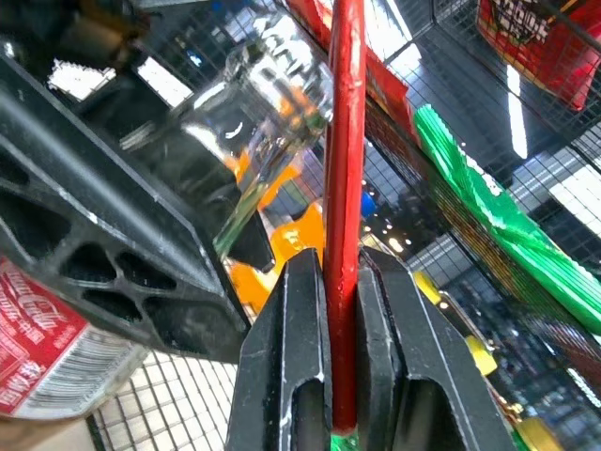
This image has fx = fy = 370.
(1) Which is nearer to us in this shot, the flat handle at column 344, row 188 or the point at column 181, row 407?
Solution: The flat handle at column 344, row 188 is the nearer one.
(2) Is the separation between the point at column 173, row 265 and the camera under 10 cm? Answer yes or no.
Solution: Yes
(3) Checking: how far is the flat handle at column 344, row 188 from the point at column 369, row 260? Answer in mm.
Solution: Best guess: 22 mm.
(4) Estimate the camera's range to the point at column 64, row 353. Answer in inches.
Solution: It's about 3.7 in away.
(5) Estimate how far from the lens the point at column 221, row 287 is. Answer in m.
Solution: 0.079 m from the camera.
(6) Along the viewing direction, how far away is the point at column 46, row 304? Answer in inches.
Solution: It's 3.4 in away.
